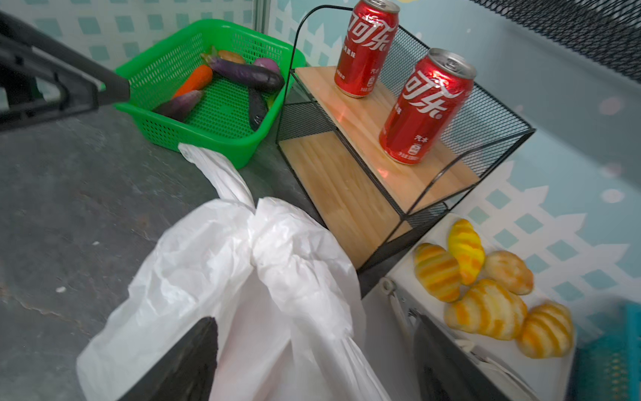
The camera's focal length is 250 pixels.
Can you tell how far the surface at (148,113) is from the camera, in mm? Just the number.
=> 360
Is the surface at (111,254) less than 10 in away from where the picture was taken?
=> No.
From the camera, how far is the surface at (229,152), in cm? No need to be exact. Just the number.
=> 39
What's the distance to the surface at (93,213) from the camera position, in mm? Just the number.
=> 357
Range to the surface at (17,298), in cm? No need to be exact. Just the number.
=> 28
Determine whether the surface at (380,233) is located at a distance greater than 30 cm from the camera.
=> Yes.
